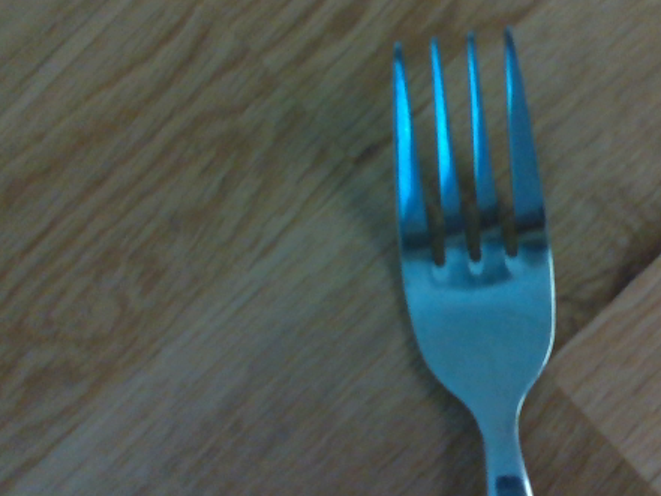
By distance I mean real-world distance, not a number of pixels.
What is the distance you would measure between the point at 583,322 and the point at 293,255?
55 millimetres

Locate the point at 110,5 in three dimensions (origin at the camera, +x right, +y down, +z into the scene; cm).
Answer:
(-4.4, -4.9, 18.6)

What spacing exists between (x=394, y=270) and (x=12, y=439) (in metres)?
0.077

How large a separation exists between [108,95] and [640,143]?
0.104m

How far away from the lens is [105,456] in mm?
172

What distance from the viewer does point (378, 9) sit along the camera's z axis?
0.178 metres

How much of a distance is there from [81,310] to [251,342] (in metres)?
0.033

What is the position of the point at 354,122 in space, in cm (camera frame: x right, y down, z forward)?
(0.5, -2.4, 17.6)

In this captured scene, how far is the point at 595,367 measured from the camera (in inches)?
6.39

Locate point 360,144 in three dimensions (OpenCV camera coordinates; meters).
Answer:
(0.006, -0.020, 0.175)

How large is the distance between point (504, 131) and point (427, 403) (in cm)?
5.3

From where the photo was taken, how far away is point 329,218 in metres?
0.173

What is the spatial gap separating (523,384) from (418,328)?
0.069 feet

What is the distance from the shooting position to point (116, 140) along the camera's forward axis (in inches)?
7.15

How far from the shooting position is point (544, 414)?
6.39 inches

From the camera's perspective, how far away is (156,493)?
169 mm

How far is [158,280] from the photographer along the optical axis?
17.6cm

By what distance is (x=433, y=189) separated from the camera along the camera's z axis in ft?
0.556
